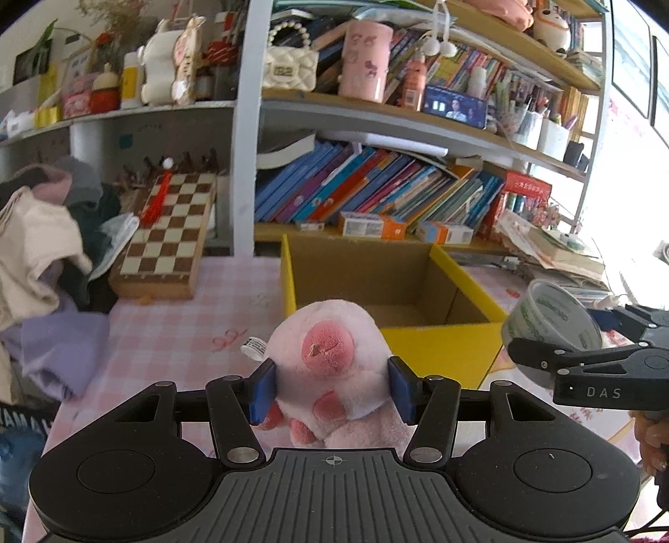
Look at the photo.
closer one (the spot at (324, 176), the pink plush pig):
The pink plush pig
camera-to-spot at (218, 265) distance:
56 centimetres
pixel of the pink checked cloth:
(176, 326)
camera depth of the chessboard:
47 centimetres
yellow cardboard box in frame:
Yep
